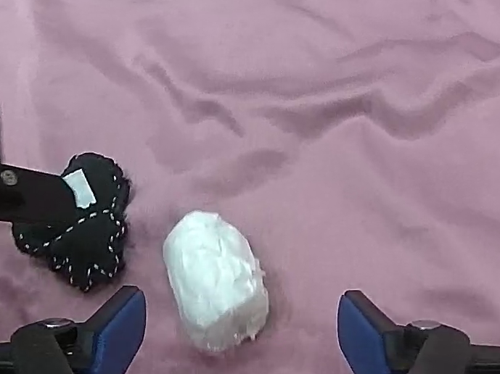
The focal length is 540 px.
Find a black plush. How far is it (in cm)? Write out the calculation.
Pixel: (81, 251)
Edges: (49, 267), (128, 179)
Apparent span = sqrt((128 - 49)^2 + (267 - 179)^2) = 118 px
Physical span ≈ 5.2 cm
Distance = focal length * physical span / apparent span = 540 * 5.2 / 118 = 23.8 cm
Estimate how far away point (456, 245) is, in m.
0.180
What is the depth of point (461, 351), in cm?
8.4
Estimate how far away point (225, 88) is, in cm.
24.9
